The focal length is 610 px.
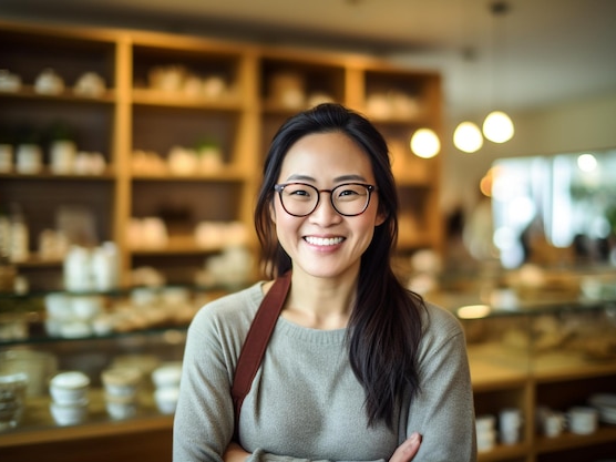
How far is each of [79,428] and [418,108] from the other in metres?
4.64

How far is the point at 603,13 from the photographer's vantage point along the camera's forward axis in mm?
4667

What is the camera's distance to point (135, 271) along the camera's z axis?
15.2ft

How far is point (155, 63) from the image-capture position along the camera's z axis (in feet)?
16.5

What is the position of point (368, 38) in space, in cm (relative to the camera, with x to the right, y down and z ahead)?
(55, -176, 558)

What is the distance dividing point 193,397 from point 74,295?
1.49m

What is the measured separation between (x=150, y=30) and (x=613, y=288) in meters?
4.17

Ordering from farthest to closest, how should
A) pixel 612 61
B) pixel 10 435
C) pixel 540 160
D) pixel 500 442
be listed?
pixel 540 160 > pixel 612 61 > pixel 500 442 > pixel 10 435

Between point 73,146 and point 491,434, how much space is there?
355 centimetres

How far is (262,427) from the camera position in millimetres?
1362

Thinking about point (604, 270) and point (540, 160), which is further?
point (540, 160)

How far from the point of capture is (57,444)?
2048 millimetres

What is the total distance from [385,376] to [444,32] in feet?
15.2

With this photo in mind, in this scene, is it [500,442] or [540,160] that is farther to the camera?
[540,160]

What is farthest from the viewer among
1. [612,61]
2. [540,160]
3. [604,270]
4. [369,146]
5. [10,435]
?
[540,160]

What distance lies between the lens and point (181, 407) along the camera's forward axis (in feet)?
4.44

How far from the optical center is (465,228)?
10362 mm

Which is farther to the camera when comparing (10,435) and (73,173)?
(73,173)

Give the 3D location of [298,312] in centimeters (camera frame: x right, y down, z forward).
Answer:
(-2, 20, 147)

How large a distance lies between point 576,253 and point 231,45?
18.0 ft

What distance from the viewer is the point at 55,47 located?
183 inches

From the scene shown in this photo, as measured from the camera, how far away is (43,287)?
307 cm

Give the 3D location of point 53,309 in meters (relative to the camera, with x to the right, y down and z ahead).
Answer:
(-1.04, 0.32, 2.50)
